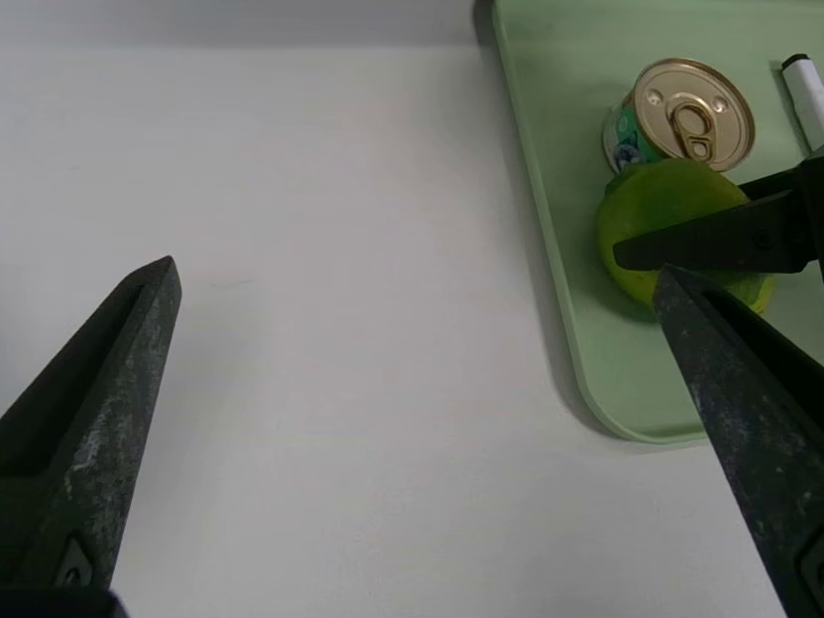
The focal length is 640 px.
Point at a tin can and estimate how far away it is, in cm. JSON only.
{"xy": [680, 117], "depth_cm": 31.3}
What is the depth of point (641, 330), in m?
0.308
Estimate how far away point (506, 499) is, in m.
0.271
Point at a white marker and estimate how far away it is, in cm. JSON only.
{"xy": [813, 102], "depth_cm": 36.4}
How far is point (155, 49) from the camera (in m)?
0.315
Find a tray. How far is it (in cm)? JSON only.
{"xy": [588, 23], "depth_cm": 37.1}
